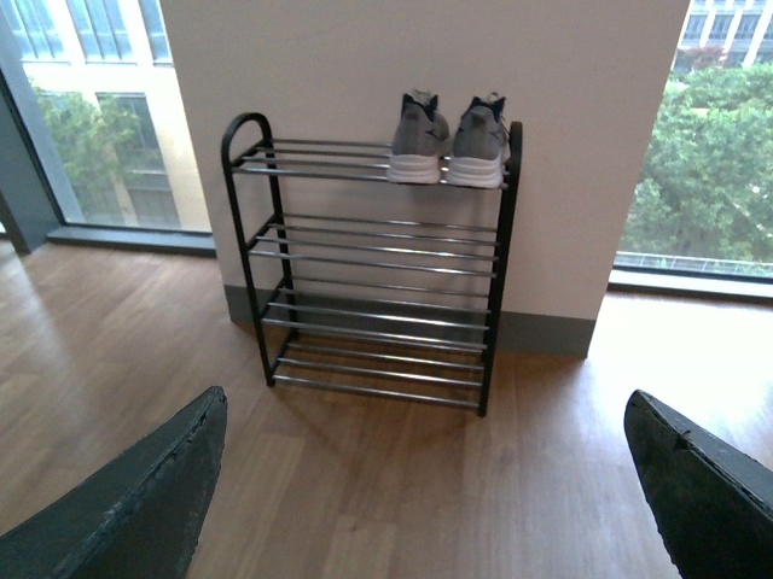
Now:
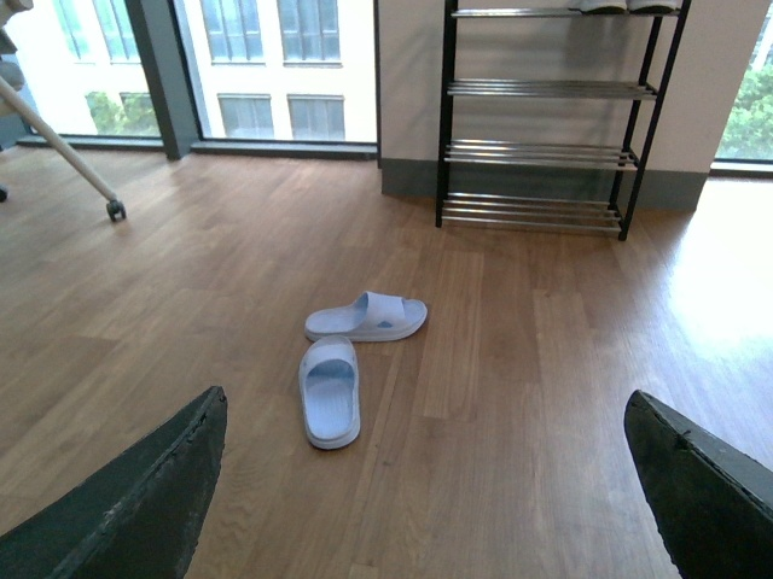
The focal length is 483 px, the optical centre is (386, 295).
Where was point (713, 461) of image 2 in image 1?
on the gripper
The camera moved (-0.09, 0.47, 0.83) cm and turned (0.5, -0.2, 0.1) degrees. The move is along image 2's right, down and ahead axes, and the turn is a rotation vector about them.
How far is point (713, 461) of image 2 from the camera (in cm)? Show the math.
Match in image 1: it moves with the camera, so can't triangulate
Estimated depth: about 7.5 cm
